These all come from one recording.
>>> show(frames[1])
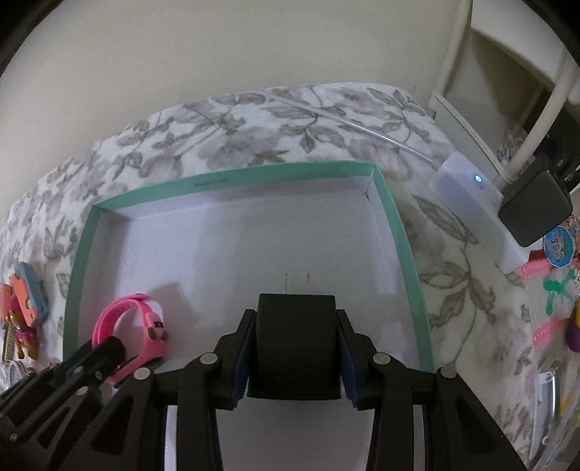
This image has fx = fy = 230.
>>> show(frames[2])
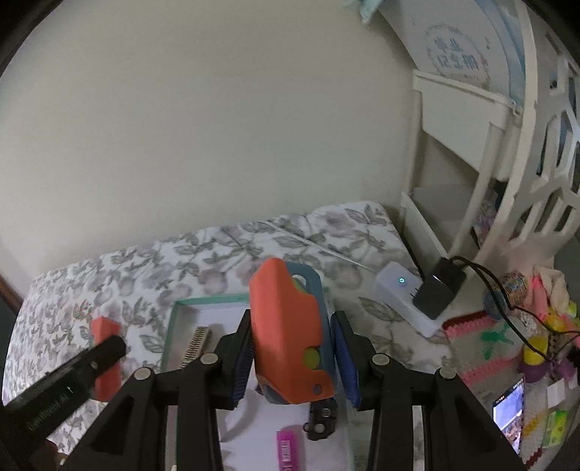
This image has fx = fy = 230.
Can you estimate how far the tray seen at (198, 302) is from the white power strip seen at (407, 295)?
11.6 inches
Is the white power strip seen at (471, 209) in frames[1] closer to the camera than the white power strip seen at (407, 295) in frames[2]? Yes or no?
Yes
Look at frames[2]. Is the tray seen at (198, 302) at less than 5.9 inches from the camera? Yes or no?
No
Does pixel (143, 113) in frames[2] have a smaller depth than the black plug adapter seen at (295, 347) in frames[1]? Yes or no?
No
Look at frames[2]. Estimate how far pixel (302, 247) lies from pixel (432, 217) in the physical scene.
14.7 inches
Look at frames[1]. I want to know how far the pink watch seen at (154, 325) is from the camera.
4.5 inches
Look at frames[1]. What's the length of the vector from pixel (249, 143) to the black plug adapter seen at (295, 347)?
7.1 inches
